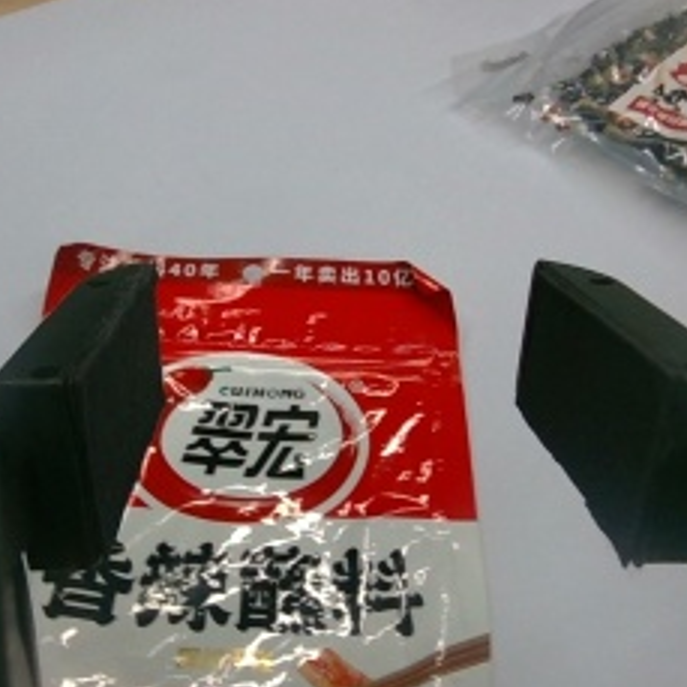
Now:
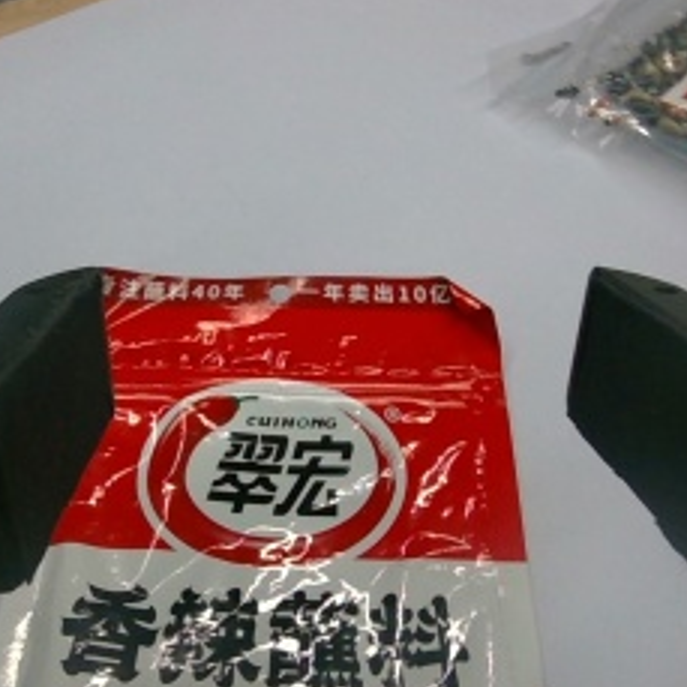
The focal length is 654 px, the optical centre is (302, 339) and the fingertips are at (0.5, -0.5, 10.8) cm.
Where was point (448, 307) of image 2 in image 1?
[410, 289]
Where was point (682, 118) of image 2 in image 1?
[626, 126]
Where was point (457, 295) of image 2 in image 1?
[418, 278]
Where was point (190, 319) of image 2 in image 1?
[167, 294]
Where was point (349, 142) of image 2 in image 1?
[319, 136]
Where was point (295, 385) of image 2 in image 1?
[266, 358]
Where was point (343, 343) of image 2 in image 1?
[311, 321]
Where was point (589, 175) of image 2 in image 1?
[541, 175]
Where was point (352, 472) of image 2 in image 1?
[318, 439]
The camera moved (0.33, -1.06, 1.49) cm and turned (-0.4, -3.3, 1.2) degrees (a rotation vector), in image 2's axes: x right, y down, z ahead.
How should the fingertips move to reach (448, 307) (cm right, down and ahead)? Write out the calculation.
In image 1: (410, 289)
Lens distortion: small
With the camera's turn undone = (410, 289) rotated by (0.4, 3.3, -1.2) degrees = (448, 281)
Parallax in y = 281 - 307 = -26 px
Pixels from centre = 281 - 339 = -58 px
Depth = (focal length * move down - pixels from centre * move ahead) / parallax = (654 * (-1.06) - (-58) * 1.49) / (-26) = (-693.24 - (-86.42)) / (-26) = -606.82 / (-26) = 23.3 cm
Right of the camera = (x - centre x) * depth / focal length = (448 - 302) * 23.3 / 654 = 5.2 cm
Down from the camera = (y - centre y) * depth / focal length = (307 - 339) * 23.3 / 654 = -1.1 cm
Offset = (right, down, depth) - fingertips = (5.2, -1.1, 23.3) - (0.5, -0.5, 10.8) = (4.7, -0.6, 12.5) cm
Between the fingers? no
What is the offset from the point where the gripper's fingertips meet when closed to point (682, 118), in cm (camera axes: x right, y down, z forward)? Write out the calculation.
In image 1: (626, 126)
Lens distortion: small
With the camera's turn undone = (626, 126) rotated by (0.4, 3.3, -1.2) degrees = (670, 107)
Parallax in x = 670 - 682 = -12 px
Pixels from centre = 670 - 302 = 368 px
Depth = (focal length * move right - pixels from centre * move ahead) / parallax = (654 * 0.33 - 368 * 1.49) / (-12) = (215.82 - 548.32) / (-12) = -332.5 / (-12) = 27.7 cm
Right of the camera ≈ 16.3 cm
Down from the camera ≈ -9.5 cm
Offset = (right, down, depth) - fingertips = (16.3, -9.5, 27.7) - (0.5, -0.5, 10.8) = (15.8, -9.0, 16.9) cm
Between the fingers? no
